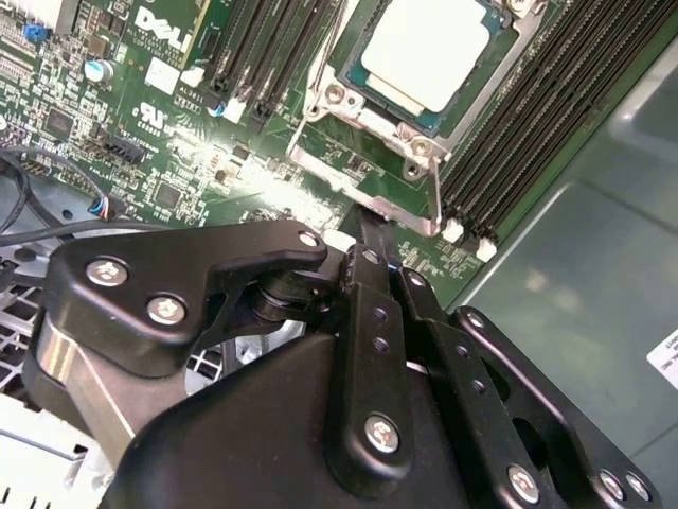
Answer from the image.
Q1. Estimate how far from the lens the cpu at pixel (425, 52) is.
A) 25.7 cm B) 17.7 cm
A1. B

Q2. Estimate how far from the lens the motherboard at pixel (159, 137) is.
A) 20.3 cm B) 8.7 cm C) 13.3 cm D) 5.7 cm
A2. A

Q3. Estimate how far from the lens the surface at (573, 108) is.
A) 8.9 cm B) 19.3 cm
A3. B

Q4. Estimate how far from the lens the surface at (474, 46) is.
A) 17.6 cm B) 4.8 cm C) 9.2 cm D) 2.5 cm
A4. A

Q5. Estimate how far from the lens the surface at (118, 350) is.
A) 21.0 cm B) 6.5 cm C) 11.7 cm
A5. B

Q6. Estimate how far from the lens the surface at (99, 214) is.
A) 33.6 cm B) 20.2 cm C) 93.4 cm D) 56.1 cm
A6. B

